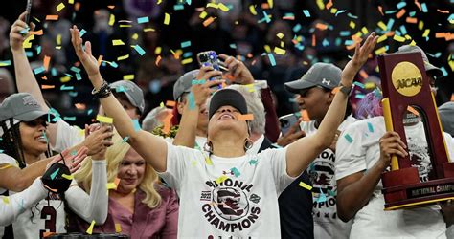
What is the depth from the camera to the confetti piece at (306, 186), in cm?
1218.6
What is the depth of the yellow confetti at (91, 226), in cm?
1213.9
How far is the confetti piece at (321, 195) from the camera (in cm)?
1295.0
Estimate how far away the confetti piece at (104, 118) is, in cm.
1127.4
